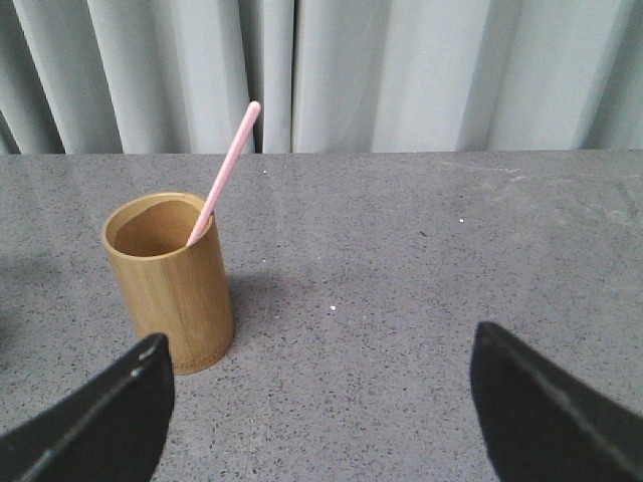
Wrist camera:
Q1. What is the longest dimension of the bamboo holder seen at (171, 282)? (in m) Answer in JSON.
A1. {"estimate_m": 0.148}

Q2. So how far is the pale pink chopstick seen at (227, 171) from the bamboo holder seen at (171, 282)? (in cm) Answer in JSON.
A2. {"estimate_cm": 8.8}

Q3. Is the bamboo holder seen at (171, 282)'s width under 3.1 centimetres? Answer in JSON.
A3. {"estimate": false}

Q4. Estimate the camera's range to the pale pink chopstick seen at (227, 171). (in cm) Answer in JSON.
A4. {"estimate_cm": 35.4}

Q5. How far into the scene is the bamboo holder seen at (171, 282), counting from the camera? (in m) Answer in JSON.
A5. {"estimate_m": 0.346}

